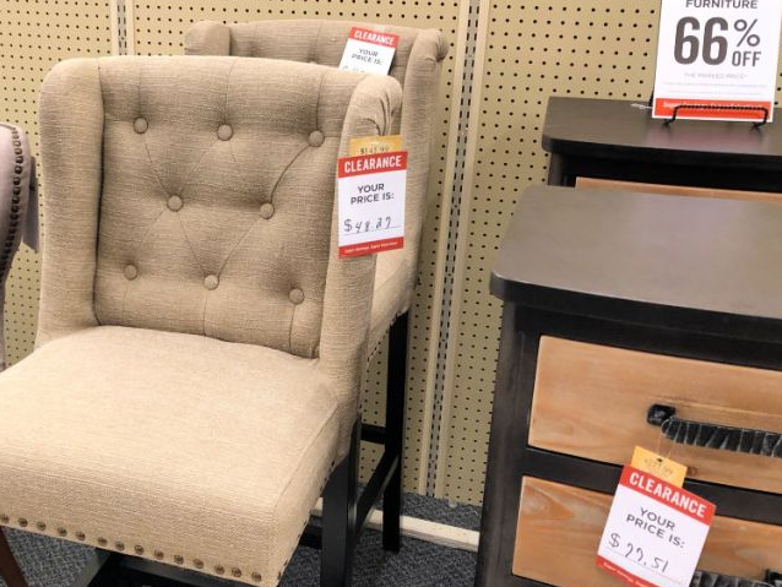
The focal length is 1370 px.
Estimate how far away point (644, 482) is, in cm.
147.8
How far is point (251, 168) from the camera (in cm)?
185.9
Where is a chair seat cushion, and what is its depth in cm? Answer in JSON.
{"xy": [145, 451], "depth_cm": 163.7}
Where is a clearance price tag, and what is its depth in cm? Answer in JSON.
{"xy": [720, 31], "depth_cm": 209.9}
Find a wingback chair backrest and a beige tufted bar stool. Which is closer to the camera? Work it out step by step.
Wingback chair backrest: at (206, 202), depth: about 190.2 cm
Beige tufted bar stool: at (418, 205), depth: about 231.2 cm
Comparison: 190.2 < 231.2
Closer to the camera: wingback chair backrest
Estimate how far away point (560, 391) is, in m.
1.50
